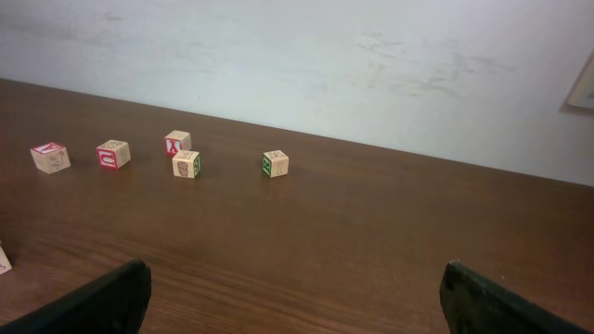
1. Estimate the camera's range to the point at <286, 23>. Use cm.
It's 55.6 cm away.
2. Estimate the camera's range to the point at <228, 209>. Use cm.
It's 39.8 cm away.
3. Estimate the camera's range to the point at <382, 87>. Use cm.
It's 57.3 cm away.
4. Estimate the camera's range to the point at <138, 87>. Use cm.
It's 68.3 cm away.
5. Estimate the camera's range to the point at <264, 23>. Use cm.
It's 56.5 cm away.
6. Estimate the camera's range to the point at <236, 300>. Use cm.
It's 28.1 cm away.
